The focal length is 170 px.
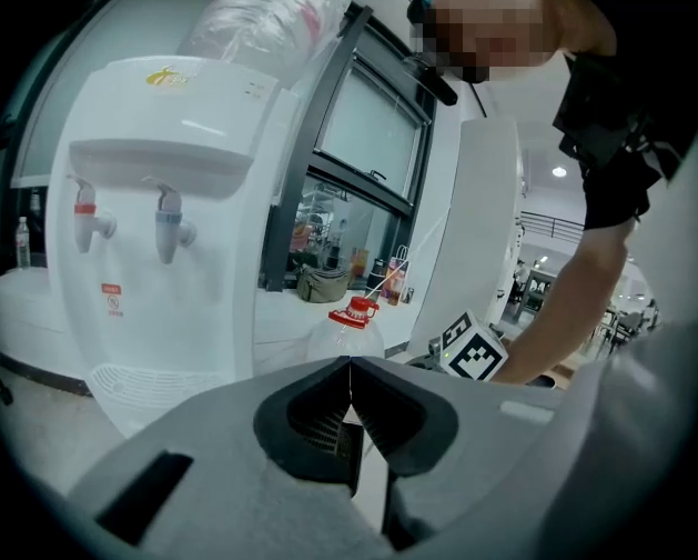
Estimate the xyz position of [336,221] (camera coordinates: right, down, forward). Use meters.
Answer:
(-0.086, -0.411, 1.132)

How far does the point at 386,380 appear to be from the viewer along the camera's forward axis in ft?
0.23

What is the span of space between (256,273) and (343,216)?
106.2 cm

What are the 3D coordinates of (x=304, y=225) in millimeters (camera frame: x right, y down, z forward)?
(-279, -345, 997)

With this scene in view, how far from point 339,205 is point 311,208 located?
0.20m

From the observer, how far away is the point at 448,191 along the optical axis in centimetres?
99.8

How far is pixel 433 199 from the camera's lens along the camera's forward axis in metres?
1.10

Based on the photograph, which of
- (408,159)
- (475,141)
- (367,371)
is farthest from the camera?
(408,159)

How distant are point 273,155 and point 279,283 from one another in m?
0.70

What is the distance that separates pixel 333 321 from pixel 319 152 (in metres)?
0.77

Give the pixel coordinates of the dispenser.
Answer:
(161,218)

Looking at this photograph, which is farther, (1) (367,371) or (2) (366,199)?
(2) (366,199)

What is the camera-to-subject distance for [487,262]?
82.1 centimetres

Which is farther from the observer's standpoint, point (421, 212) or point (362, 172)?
point (421, 212)

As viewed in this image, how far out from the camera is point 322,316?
684mm

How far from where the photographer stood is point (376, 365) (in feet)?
0.30

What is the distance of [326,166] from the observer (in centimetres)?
73.9

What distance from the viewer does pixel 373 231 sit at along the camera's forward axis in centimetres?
135.5
